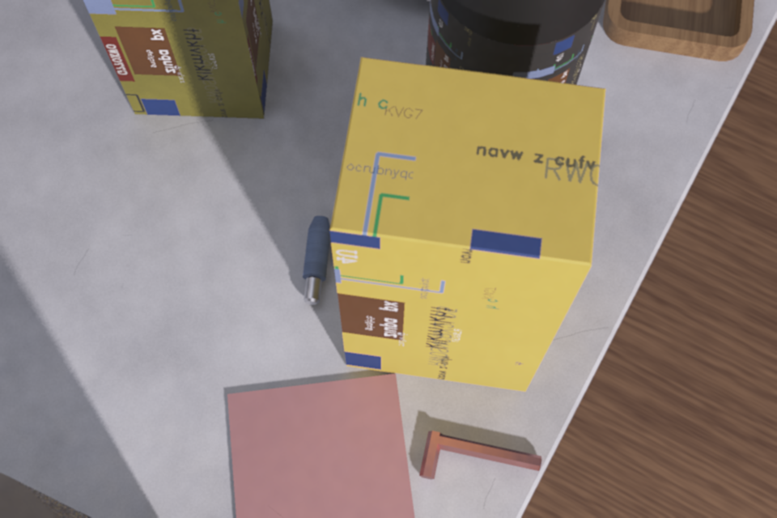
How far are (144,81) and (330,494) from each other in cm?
23.7

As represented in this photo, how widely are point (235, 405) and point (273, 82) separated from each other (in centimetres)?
18.9

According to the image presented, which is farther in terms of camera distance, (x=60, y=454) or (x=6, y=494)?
(x=60, y=454)

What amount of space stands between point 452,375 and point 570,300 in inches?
5.37

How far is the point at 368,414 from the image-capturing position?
20.79 inches

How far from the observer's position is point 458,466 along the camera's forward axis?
52.1cm

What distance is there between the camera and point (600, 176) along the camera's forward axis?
579 millimetres

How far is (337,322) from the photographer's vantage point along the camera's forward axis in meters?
0.548

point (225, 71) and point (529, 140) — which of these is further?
point (225, 71)

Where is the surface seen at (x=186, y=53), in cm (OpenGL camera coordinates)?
(-10.2, 10.4, -52.9)

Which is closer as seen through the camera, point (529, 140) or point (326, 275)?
point (529, 140)

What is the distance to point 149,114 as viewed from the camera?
0.591 metres

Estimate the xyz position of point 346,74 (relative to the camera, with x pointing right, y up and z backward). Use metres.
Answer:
(-0.024, 0.107, -0.602)

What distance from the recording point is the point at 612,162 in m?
0.583

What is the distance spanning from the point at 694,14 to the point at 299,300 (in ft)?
0.945

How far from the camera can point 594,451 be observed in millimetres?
1383

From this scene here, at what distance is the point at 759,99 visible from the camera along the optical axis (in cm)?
157.6

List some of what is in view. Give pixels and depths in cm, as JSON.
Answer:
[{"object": "plug", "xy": [316, 258], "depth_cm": 54.8}, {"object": "hex key", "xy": [472, 450], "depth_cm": 51.7}]
